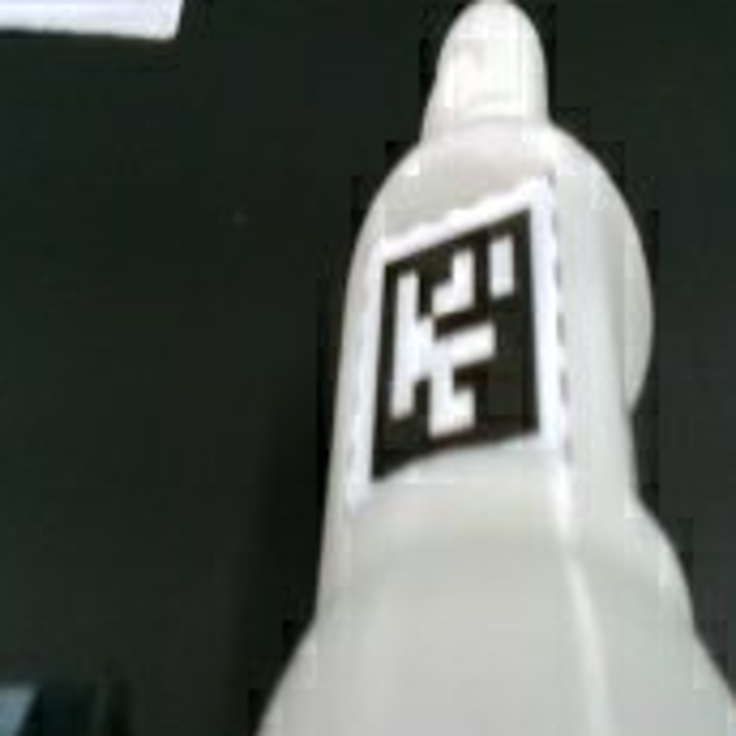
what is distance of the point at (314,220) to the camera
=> 14.1 centimeters
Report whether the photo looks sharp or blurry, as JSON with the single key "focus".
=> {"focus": "blurry"}
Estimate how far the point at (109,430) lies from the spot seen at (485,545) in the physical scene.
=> 8.8 centimeters
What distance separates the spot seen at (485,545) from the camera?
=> 6.4 centimeters
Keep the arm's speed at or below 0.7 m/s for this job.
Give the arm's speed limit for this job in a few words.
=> 0.7 m/s
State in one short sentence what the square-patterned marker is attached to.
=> The marker is on the white bottle-like object.
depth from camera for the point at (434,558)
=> 6.5 centimeters
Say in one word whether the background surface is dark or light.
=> Dark
